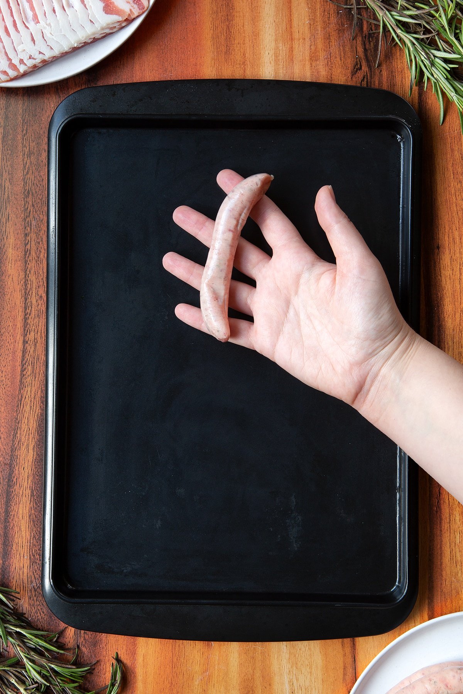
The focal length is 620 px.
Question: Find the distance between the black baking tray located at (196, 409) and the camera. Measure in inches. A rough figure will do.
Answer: 19 inches

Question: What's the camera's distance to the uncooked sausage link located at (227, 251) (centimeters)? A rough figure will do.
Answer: 43 centimeters

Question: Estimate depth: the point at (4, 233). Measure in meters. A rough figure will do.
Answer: 0.48 meters

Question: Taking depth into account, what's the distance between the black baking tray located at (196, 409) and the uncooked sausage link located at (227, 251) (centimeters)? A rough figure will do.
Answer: 12 centimeters

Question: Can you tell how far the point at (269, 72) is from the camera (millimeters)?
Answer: 478 millimeters

